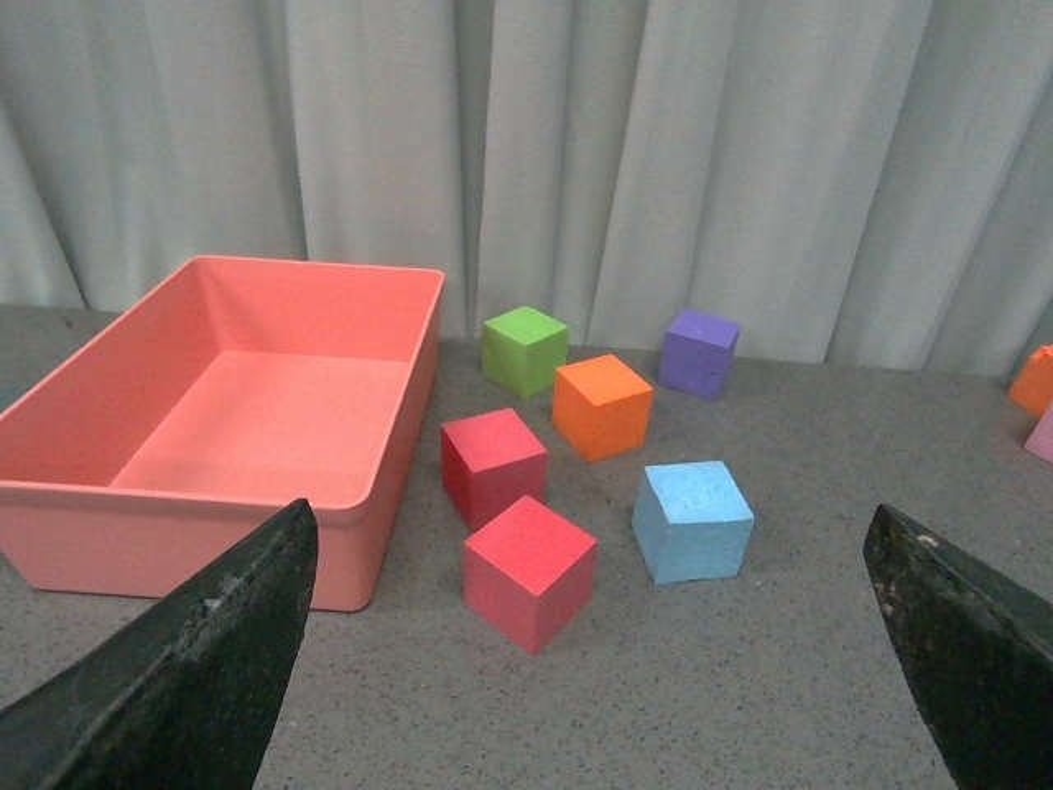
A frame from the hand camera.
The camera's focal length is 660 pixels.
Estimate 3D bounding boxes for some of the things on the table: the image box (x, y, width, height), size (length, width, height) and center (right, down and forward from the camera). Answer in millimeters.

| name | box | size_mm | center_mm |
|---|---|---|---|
| pink cube | [464, 497, 133, 156] | [61, 60, 59] | [2, 117, 410] |
| light blue cube | [632, 461, 122, 123] | [63, 57, 59] | [112, 92, 460] |

